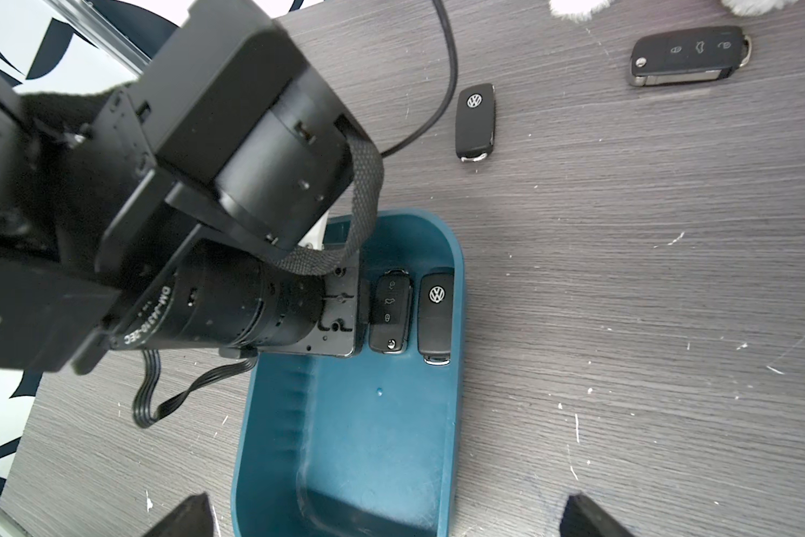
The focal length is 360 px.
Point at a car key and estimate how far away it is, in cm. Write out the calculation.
Position in the image: (692, 54)
Edge pixels: (689, 29), (693, 82)
Apparent size = sqrt((693 - 689)^2 + (82 - 29)^2) = 53 px
True size ≈ 3.7 cm
Depth = focal length * true size / apparent size = 360 * 3.7 / 53 = 25.1 cm
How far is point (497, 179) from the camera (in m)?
0.317
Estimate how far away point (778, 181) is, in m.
0.232
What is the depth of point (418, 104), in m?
0.380
